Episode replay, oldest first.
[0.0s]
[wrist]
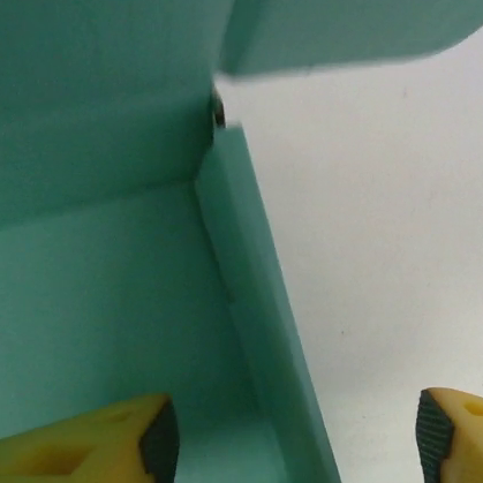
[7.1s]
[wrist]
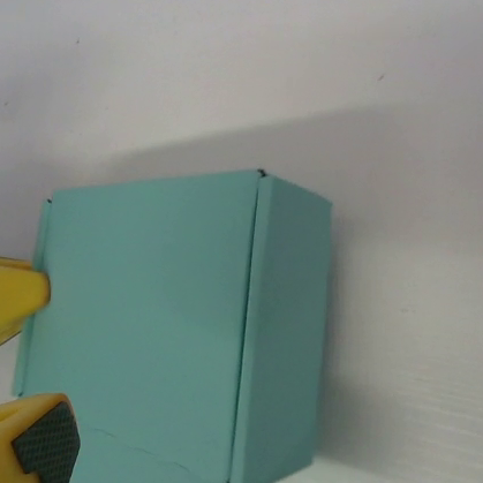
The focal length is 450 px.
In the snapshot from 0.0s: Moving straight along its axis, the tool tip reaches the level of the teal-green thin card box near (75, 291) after 0.021 meters.
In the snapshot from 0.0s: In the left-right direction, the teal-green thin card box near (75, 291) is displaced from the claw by 0.053 meters to the left.
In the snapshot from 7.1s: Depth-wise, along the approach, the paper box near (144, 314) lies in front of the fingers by 0.073 meters.
